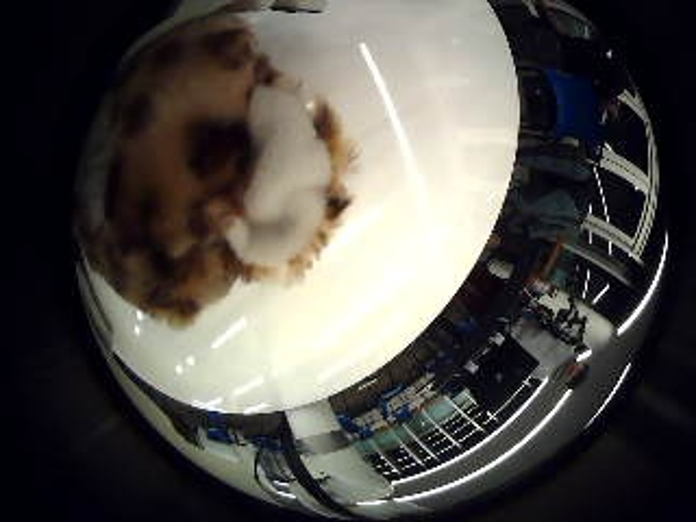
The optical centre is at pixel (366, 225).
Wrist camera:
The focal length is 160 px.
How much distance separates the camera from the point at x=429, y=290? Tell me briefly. The scene depth at the point at x=429, y=290 is 17.4 centimeters.
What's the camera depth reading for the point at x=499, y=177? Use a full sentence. From the viewpoint of this photo, the point at x=499, y=177 is 17.8 centimeters away.
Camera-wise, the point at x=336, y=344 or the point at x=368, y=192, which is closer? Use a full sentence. Of the point at x=336, y=344 and the point at x=368, y=192, nearest the camera position is the point at x=368, y=192.
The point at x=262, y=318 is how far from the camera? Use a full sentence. The point at x=262, y=318 has a depth from the camera of 8.6 centimeters.
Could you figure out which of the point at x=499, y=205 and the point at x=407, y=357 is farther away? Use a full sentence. Comparing the point at x=407, y=357 and the point at x=499, y=205, the more distant object is the point at x=407, y=357.
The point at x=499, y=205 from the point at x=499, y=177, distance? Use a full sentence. A string stretched from the point at x=499, y=205 to the point at x=499, y=177 would measure 5.0 centimeters.
